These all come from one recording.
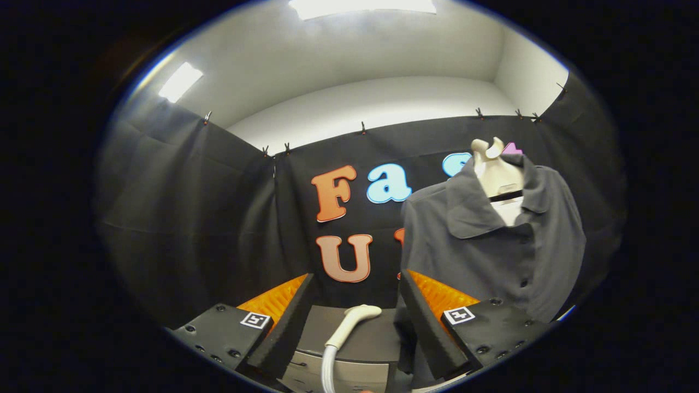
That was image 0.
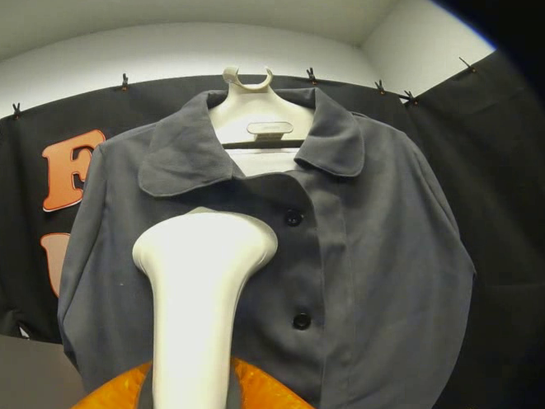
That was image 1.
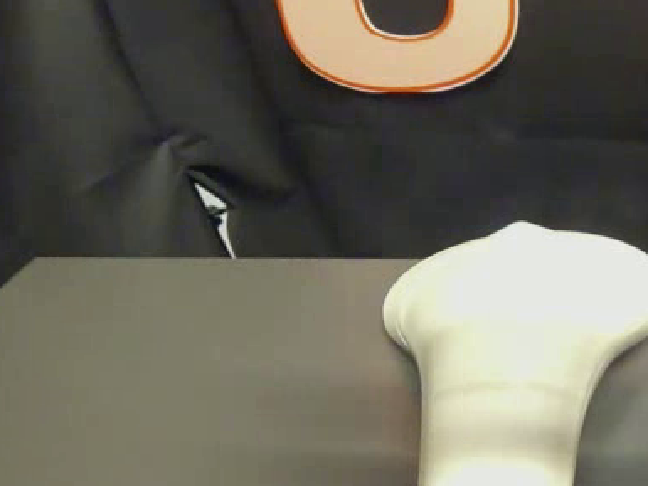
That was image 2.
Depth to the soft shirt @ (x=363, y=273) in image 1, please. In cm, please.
It's 23.6 centimeters away.
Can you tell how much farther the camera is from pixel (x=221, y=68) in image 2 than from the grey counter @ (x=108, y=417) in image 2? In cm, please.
Around 55.3 centimeters, I think.
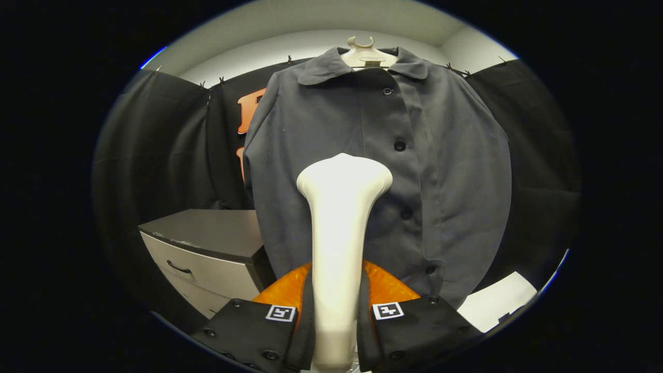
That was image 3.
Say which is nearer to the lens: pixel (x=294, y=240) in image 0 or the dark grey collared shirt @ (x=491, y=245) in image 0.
Looks like the dark grey collared shirt @ (x=491, y=245) in image 0.
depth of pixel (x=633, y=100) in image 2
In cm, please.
Pixel (x=633, y=100) in image 2 sits about 53.6 centimeters away.
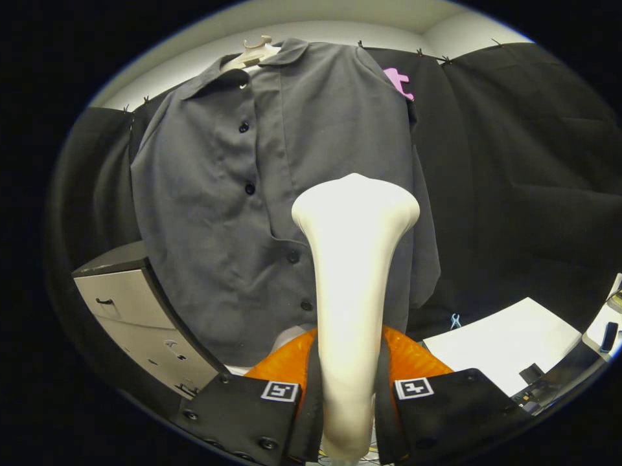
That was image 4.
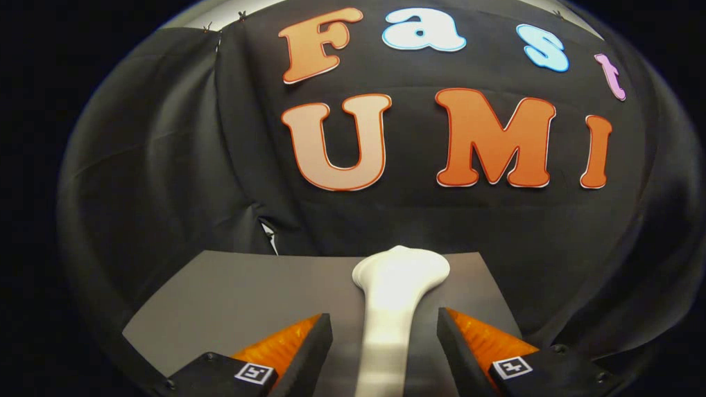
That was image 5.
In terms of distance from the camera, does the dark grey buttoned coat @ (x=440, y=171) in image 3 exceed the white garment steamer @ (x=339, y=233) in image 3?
yes
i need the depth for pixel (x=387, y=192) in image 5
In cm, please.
Pixel (x=387, y=192) in image 5 sits about 71.8 centimeters away.
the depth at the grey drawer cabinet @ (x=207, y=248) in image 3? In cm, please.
22.6 centimeters.
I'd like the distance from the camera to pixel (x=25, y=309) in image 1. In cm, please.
Pixel (x=25, y=309) in image 1 sits about 71.3 centimeters away.
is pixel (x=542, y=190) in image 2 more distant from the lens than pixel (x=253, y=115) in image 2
no
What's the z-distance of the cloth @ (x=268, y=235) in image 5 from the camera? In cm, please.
About 102.5 centimeters.
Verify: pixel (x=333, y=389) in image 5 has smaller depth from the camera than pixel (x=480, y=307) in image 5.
yes
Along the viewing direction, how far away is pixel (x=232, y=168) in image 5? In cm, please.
Depth: 85.5 centimeters.
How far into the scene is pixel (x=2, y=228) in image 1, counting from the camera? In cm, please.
Roughly 74.1 centimeters from the viewpoint.
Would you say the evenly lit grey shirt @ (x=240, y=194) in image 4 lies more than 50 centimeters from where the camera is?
no
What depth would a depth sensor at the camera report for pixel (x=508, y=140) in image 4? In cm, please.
Close to 54.2 centimeters.
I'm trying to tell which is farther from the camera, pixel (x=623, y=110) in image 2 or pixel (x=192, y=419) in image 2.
I'd go with pixel (x=623, y=110) in image 2.
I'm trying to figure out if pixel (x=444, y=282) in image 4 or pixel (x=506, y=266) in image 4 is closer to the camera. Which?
Pixel (x=506, y=266) in image 4 is the nearer one.
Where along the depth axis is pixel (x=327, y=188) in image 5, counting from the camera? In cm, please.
I'd say 77.8 centimeters.
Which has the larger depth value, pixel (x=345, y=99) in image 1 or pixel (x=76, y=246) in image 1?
The more distant is pixel (x=345, y=99) in image 1.
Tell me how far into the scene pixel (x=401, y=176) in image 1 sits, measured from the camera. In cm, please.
The camera is 29.9 centimeters from pixel (x=401, y=176) in image 1.
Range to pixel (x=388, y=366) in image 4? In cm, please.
That's 7.2 centimeters.
